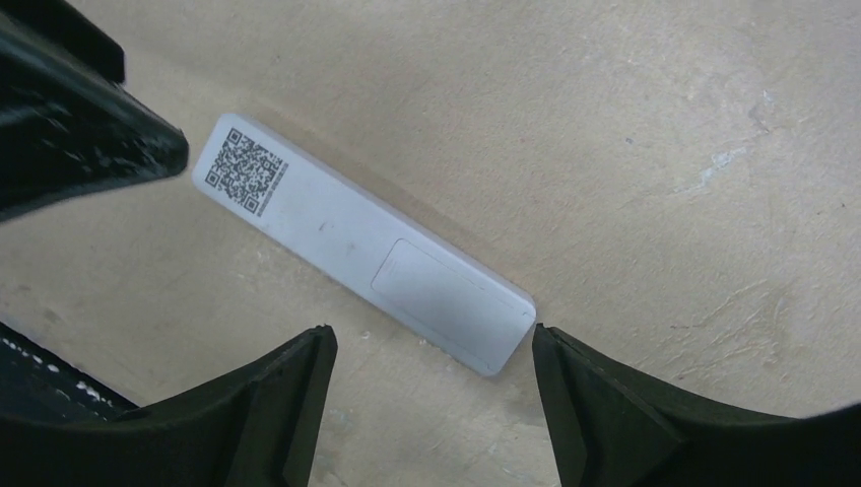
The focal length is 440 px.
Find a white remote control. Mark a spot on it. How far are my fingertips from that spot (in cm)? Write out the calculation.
Where the fingertips would meet: pixel (433, 328), depth ≈ 14.8 cm
White remote control: pixel (378, 253), depth ≈ 17.3 cm
Ahead = object depth - fingertip depth = 17.3 - 14.8 = 2.5 cm
Right of the fingertips ≈ -2.2 cm
Down from the fingertips ≈ -2.5 cm
Straight-line distance = √(ahead² + right² + down²) = √(2.5² + (-2.2)² + (-2.5)²) = 4.2 cm
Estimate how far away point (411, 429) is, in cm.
20.3
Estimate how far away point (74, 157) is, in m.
0.097
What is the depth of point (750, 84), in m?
0.168
